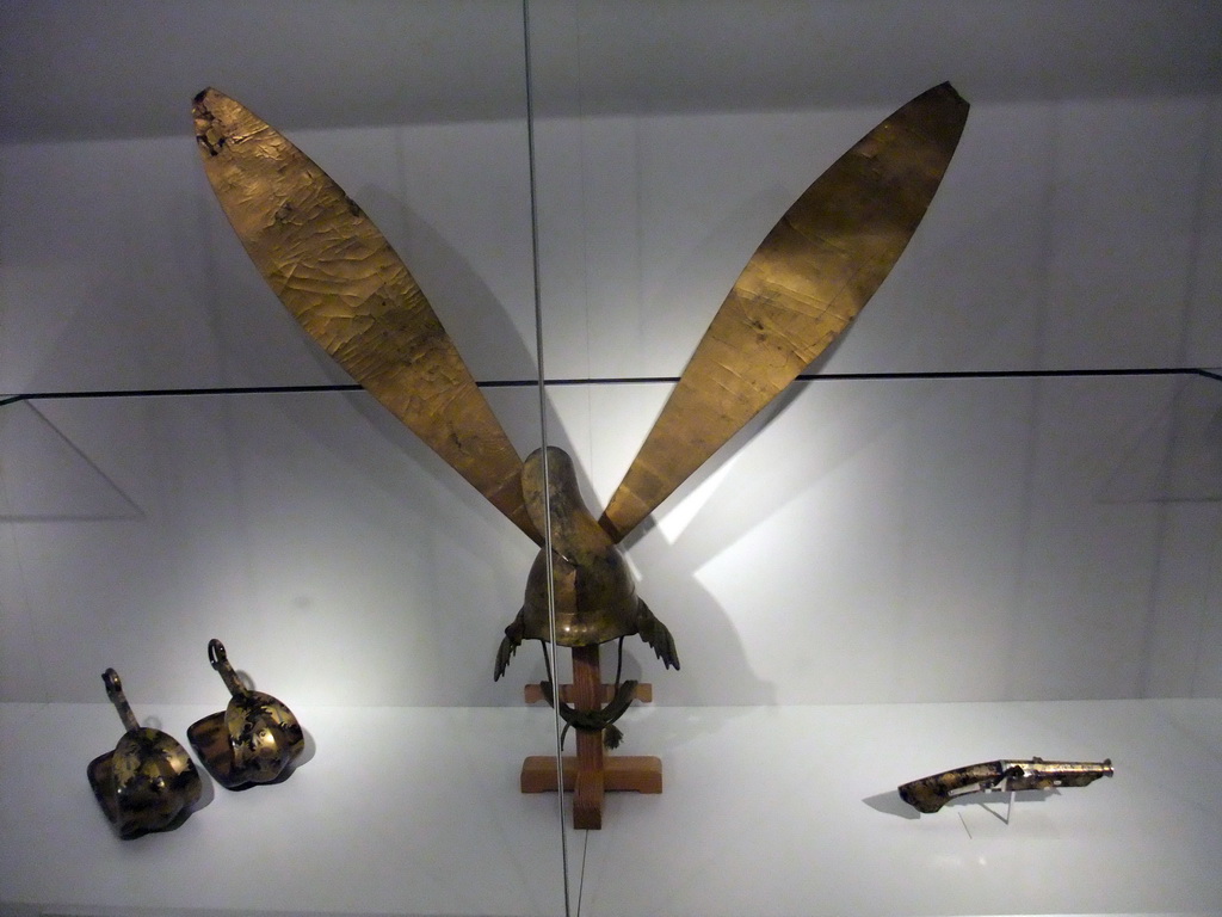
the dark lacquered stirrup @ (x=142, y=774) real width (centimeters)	12.8
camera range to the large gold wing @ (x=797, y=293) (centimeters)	152.7
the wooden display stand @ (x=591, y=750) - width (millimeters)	183
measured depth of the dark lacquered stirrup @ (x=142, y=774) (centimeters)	151.4
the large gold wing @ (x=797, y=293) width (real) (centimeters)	14.2
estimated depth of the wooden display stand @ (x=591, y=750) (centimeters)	160.7
